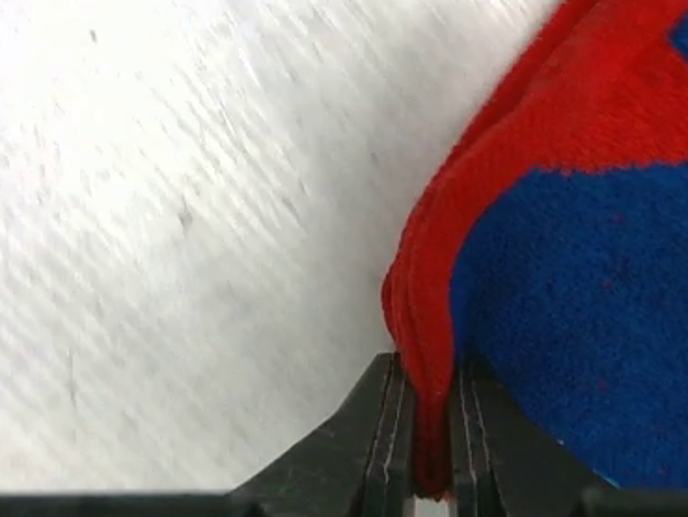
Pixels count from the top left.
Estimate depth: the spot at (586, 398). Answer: Measured from the camera, the spot at (586, 398) is 14.1 centimeters away.
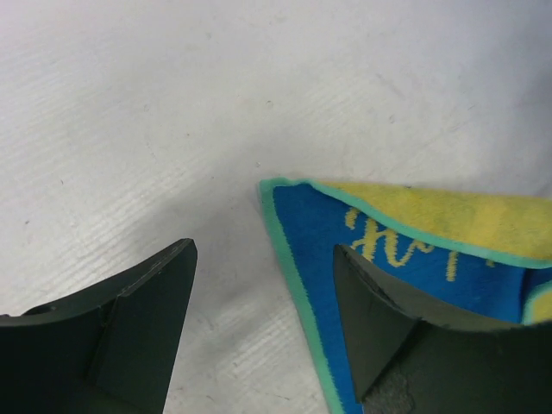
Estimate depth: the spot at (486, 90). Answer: Measured from the camera, the spot at (486, 90) is 26.1 centimeters away.
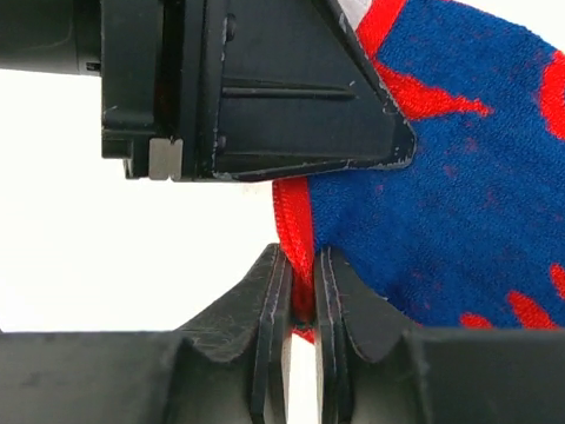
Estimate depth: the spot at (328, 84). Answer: Measured from the camera, the spot at (328, 84) is 13.7 centimeters away.
